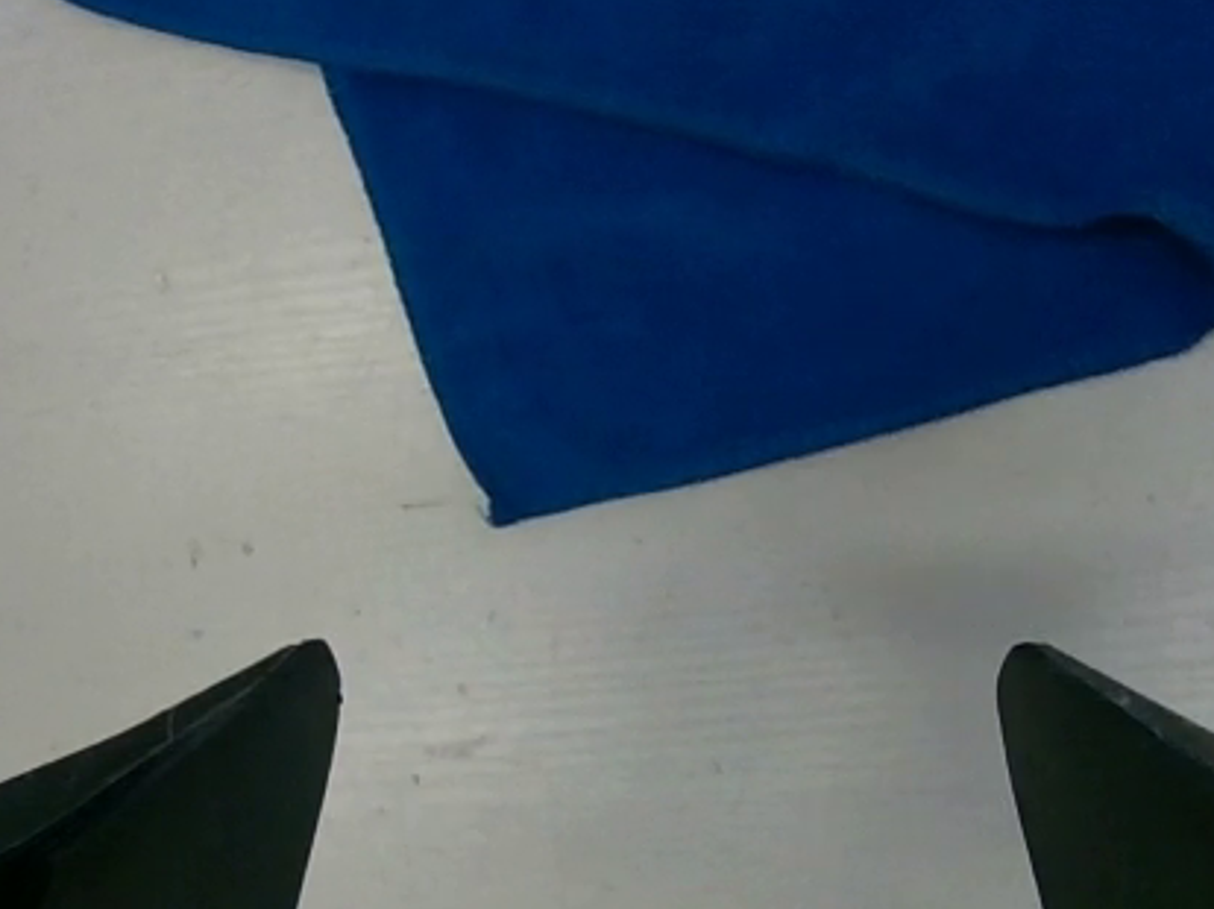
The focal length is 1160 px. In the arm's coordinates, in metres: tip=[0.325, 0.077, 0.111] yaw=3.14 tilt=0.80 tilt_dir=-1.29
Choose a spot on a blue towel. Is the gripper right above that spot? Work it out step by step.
Blue towel: pixel (781, 133)
Going straight down, the gripper lands at: (800, 568)
Error right in the picture ≈ -0.002 m
Error up in the picture ≈ 0.087 m
Picture right, in the arm's axes = (cos(yaw), sin(yaw)) = (cos(3.14), sin(3.14)) = (-1.000, 0.002)
Picture up, in the arm's axes = (-sin(yaw), cos(yaw)) = (-0.002, -1.000)
Move = error right × picture right + error up × picture up = -0.002 × (-1.000, 0.002) + 0.087 × (-0.002, -1.000) = (0.002, -0.087) m
Goal = tip + move = (0.325, 0.077) + (0.002, -0.087) = (0.327, -0.010) m
Distance to move = √(0.002² + (-0.087)²) = 0.087 m
Lined up (within 0.02 m)? 0.087 ≥ 0.02, so no
